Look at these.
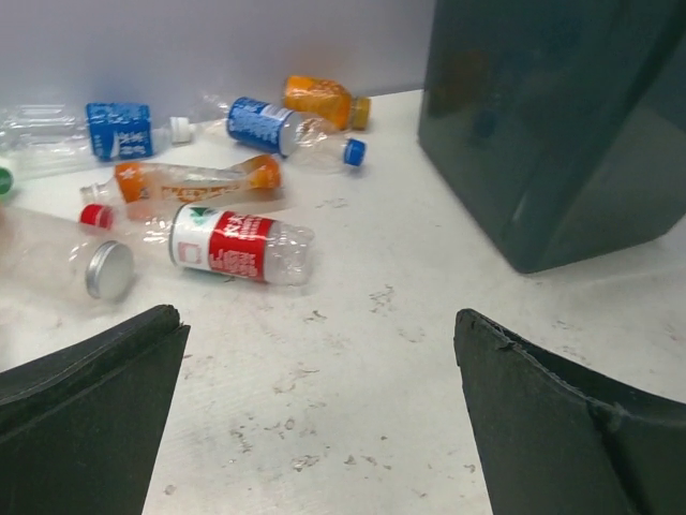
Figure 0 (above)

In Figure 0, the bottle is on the left.
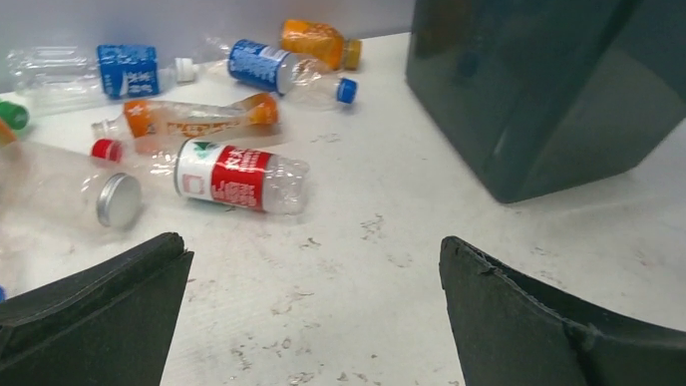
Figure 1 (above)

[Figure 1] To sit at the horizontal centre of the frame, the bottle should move right.
